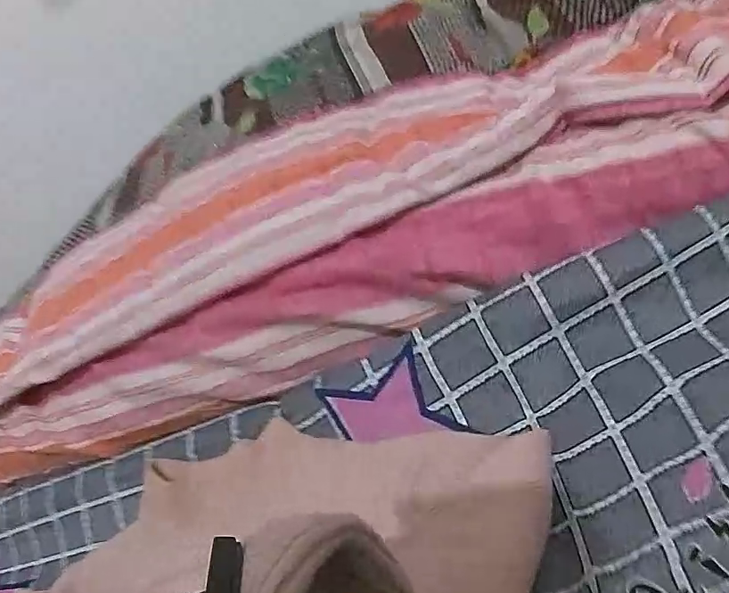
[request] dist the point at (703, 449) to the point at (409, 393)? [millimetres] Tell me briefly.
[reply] That's roughly 192 millimetres.
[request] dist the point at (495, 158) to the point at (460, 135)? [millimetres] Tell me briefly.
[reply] That's roughly 35 millimetres.
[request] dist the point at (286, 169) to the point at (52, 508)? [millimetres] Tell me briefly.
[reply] That's roughly 377 millimetres.
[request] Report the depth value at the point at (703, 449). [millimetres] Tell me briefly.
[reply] 235 millimetres.
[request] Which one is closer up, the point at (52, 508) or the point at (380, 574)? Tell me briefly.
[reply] Closer: the point at (380, 574)
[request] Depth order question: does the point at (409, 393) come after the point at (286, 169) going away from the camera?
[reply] Nope
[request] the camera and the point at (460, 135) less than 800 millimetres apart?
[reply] Yep
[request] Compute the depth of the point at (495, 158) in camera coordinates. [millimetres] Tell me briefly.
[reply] Roughly 362 millimetres from the viewpoint.
